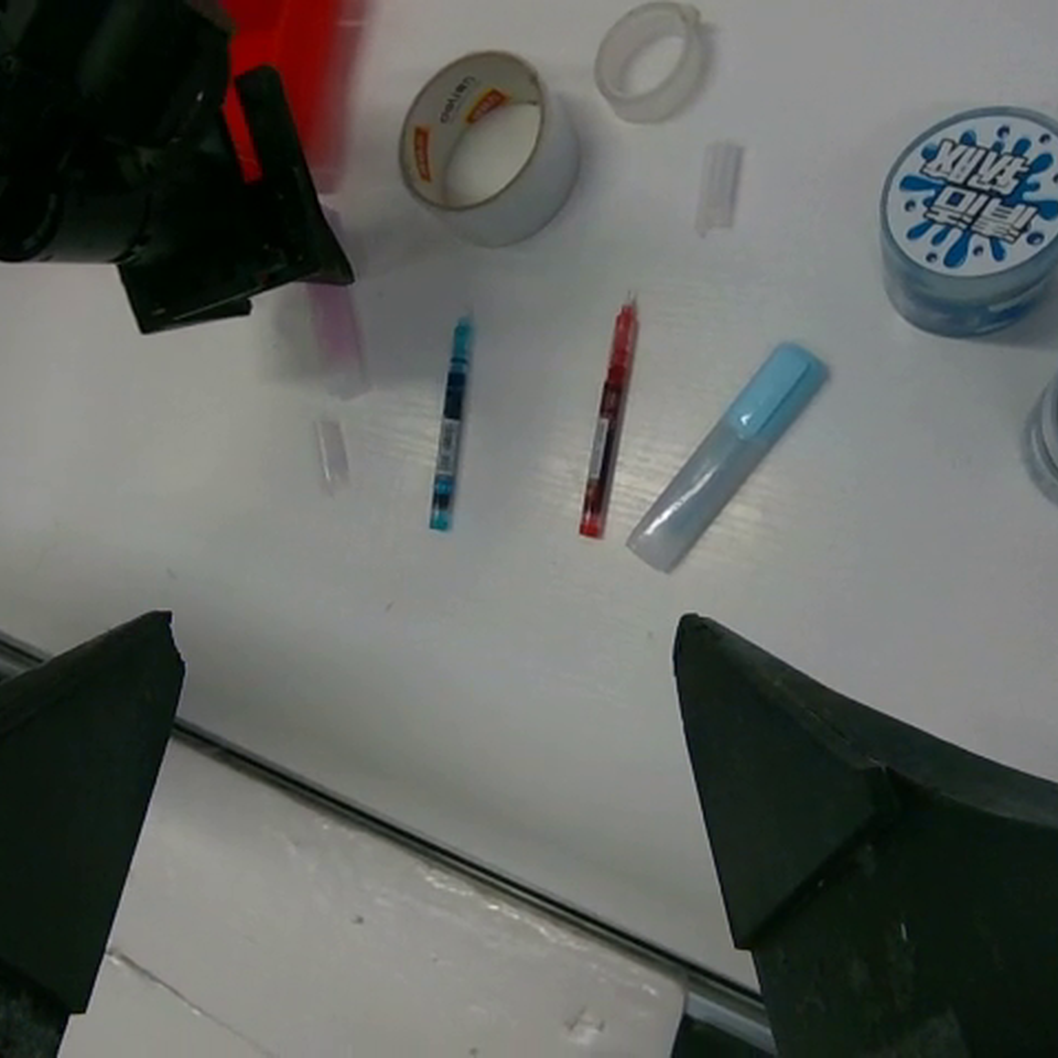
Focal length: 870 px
Tell me how long the light-blue stick is, end to end. [centimeters] Roughly is fine. Tip to tip, the light-blue stick measures about 12 cm.
dist the light-blue stick @ (726, 455) to the red pen @ (607, 415) in centimeters? Roughly is fine. The 3D distance between the light-blue stick and the red pen @ (607, 415) comes to 6 cm.
Of the light-blue stick and the blue pen @ (452, 419), which lies nearer to the camera? Comparing how far the light-blue stick and the blue pen @ (452, 419) are from the camera, the nearer is the light-blue stick.
